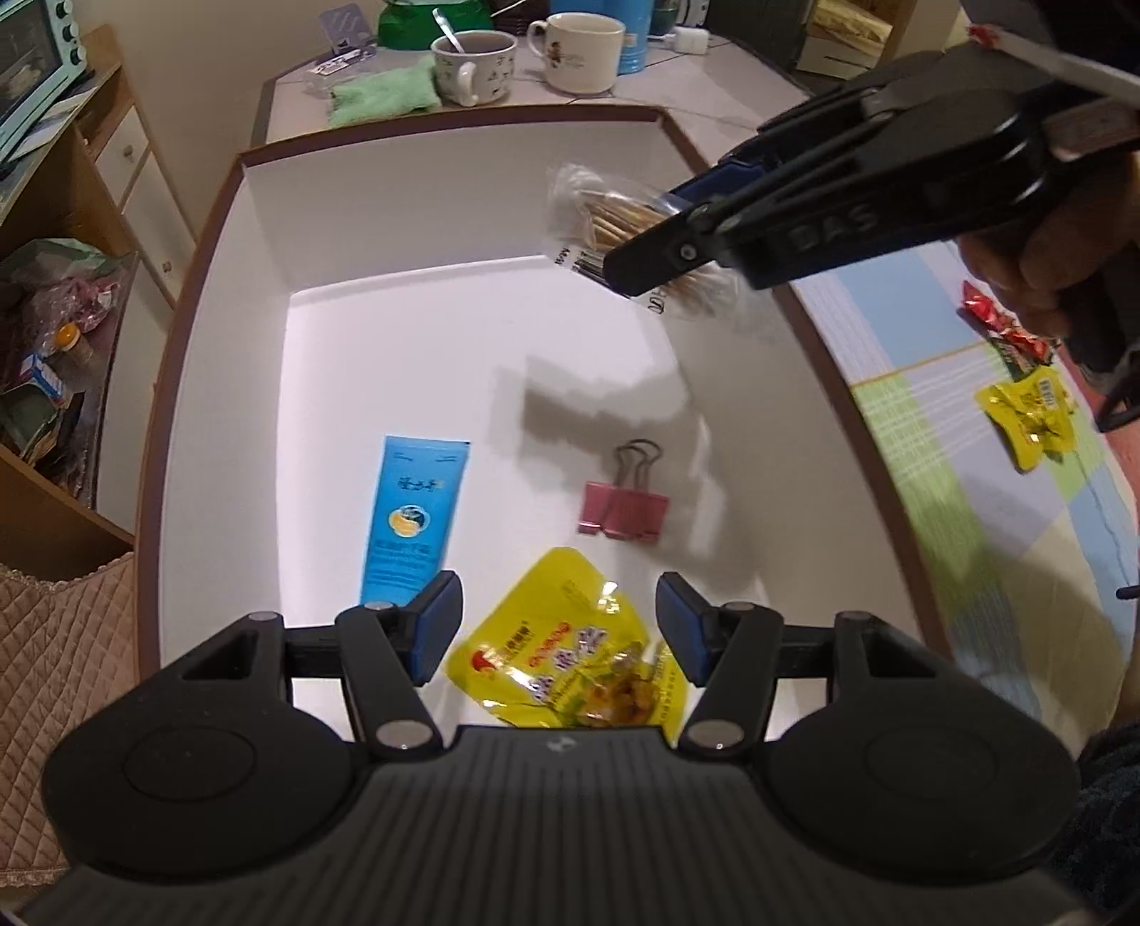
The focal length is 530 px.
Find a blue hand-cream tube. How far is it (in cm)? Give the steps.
Pixel: (417, 490)
Edges: (372, 515), (450, 528)
Apparent span = √((450 − 372)² + (528 − 515)²) = 79 px
Physical span ≈ 3.9 cm
Depth = focal length × physical span ÷ apparent span = 530 × 3.9 ÷ 79 = 26.2 cm
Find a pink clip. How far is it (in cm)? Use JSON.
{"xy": [623, 512], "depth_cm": 26.2}
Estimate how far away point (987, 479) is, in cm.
30.6
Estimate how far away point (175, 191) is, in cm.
95.8
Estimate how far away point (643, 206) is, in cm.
17.4
